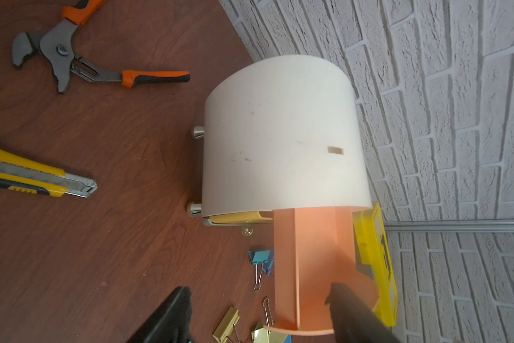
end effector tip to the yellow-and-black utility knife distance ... 25.2 centimetres
